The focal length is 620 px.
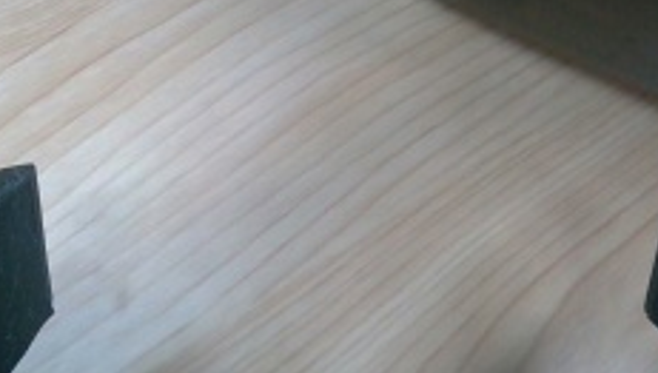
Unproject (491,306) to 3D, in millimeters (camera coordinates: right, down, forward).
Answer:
(32, 24, 127)

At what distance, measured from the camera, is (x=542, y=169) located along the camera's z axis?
0.468ft

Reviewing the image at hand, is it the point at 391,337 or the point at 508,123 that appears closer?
the point at 391,337

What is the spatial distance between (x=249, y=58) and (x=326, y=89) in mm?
21

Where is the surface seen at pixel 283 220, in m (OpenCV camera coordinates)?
(-0.010, 0.007, 0.133)

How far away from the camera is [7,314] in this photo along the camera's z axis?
0.233ft

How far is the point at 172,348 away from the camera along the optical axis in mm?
119

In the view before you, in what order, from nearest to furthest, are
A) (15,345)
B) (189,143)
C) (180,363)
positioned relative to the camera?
(15,345)
(180,363)
(189,143)

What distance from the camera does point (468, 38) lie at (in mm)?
159

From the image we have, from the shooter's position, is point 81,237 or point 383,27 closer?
point 81,237

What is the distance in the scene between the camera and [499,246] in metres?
0.133

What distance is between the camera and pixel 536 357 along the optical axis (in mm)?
123

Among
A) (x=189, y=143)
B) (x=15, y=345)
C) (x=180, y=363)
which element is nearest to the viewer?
(x=15, y=345)

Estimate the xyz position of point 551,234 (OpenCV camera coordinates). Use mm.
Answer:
(47, 10, 135)

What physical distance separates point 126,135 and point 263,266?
45mm

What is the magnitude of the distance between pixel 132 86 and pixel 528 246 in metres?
0.098

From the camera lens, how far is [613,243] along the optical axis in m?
0.135

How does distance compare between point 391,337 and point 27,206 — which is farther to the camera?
point 391,337

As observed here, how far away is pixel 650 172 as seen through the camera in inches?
5.65

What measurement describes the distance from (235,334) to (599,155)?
0.091 metres

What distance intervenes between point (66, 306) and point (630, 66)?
0.142m

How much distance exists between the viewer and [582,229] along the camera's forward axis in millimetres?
136
